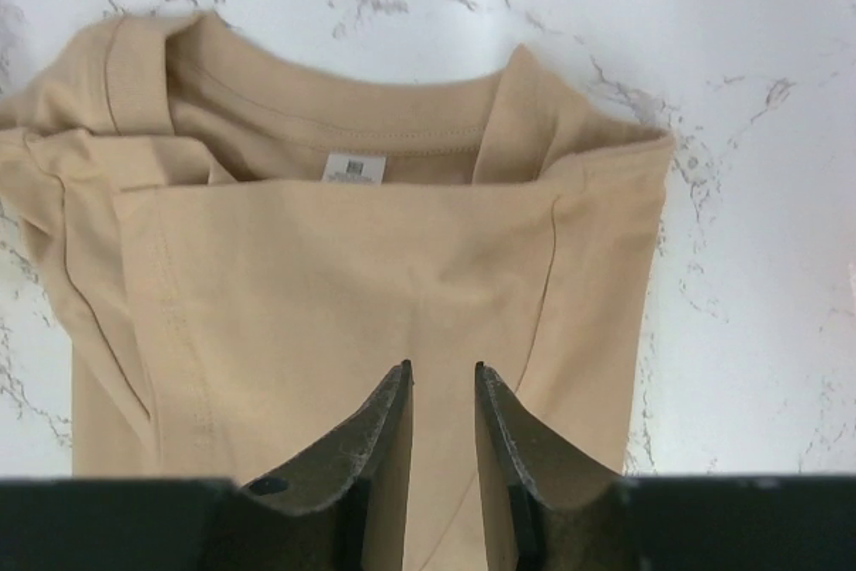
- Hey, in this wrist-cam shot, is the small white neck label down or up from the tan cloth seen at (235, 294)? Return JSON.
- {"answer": "up"}
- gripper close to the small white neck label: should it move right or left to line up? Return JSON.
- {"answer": "left"}
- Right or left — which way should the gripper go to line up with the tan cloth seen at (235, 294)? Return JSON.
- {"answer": "left"}
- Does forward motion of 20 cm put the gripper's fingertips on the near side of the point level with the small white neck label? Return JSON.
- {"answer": false}
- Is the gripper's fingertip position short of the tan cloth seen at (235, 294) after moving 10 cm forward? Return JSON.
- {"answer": false}
